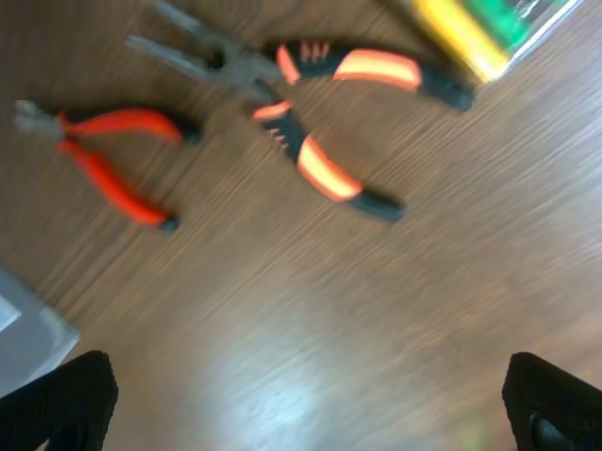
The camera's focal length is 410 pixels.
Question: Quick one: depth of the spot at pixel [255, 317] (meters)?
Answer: The spot at pixel [255, 317] sits about 0.284 meters away.

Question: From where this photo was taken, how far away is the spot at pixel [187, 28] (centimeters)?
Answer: 19.5 centimeters from the camera.

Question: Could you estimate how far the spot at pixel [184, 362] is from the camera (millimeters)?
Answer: The spot at pixel [184, 362] sits about 320 millimeters away.

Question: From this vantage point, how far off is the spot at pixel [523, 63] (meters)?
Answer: 0.181 meters, roughly.

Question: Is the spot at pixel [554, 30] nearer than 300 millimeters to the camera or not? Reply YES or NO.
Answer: YES.

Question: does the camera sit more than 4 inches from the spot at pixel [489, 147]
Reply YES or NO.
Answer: YES.

